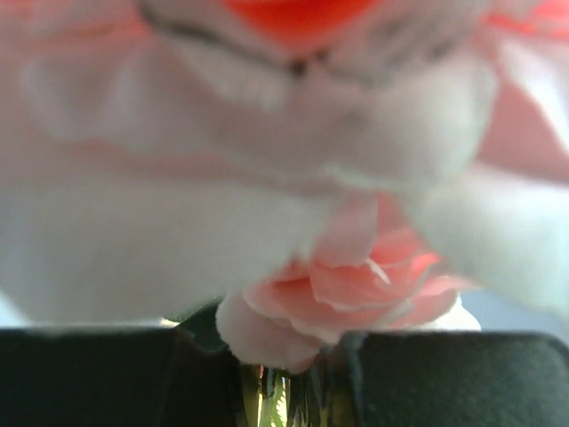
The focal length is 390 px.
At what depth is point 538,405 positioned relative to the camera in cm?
3.0

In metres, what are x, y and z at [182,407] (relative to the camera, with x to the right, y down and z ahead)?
(-0.008, 0.016, 0.031)

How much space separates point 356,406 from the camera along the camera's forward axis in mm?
30

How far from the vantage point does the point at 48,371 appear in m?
0.031

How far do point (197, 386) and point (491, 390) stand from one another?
25 mm

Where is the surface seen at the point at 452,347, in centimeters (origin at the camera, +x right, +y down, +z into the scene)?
(1.5, 1.2, 3.3)

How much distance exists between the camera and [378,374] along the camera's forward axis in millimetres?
32

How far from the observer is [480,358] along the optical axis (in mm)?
33

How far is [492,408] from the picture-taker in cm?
3.0

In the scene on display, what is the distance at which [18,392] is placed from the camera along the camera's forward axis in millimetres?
30

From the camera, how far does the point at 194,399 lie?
3.4 cm

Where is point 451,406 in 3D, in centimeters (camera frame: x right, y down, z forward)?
(1.3, 1.5, 3.0)

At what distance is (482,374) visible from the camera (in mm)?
32
